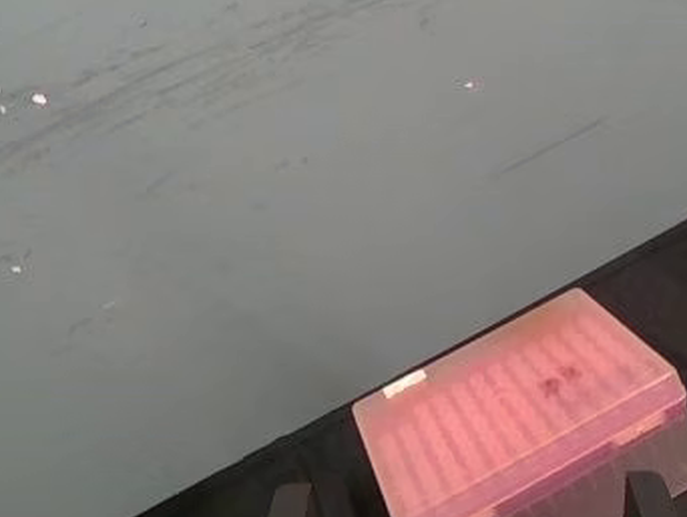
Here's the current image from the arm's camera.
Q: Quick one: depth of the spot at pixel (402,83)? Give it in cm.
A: around 64.4 centimeters
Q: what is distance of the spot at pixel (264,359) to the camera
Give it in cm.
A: around 71.2 centimeters
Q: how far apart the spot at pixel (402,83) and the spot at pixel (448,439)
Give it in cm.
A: around 38.3 centimeters
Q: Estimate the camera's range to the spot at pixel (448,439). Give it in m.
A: around 0.328 meters
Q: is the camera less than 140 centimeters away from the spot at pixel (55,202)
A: yep
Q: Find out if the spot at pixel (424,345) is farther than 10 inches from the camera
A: yep
